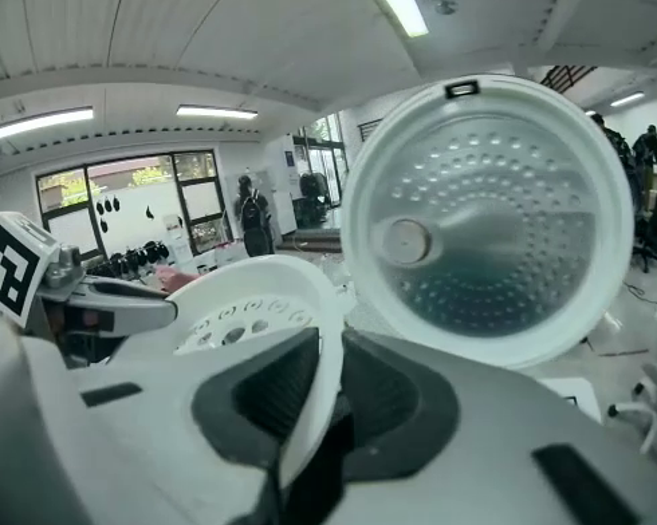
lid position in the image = (490, 220)
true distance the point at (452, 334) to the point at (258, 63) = 2.92 m
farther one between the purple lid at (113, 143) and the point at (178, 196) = not in the image
